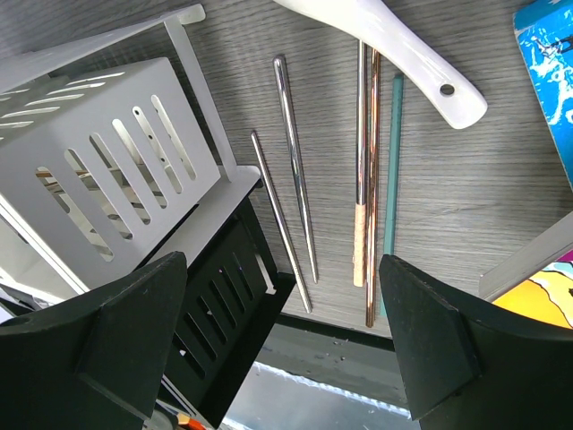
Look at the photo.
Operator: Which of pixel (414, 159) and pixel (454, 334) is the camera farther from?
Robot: pixel (414, 159)
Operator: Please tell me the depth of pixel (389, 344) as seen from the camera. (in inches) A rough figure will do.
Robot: ~12 inches
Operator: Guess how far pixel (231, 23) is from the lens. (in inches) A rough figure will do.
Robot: ~7 inches
